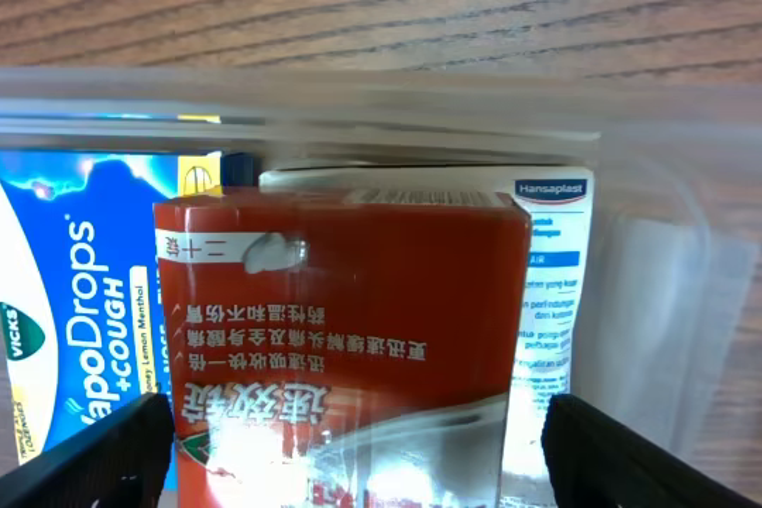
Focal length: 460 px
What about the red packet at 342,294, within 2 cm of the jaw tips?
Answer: no
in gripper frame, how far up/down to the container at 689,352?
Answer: 2.2 cm down
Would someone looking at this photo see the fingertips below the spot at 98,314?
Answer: yes
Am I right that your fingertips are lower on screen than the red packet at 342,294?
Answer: yes
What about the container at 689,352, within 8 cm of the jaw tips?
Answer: no
